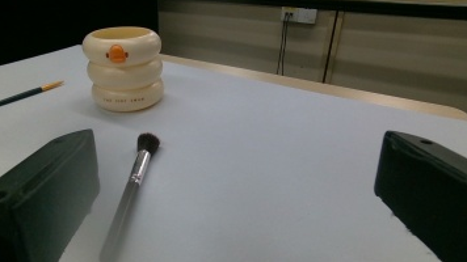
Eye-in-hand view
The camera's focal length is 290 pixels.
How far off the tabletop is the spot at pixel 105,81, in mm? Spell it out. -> Forty-seven millimetres.
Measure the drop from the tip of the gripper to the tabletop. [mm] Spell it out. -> One hundred eighteen millimetres.
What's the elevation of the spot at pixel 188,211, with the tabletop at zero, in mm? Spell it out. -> Zero millimetres.
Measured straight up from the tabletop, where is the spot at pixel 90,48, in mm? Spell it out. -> Eighty-seven millimetres.
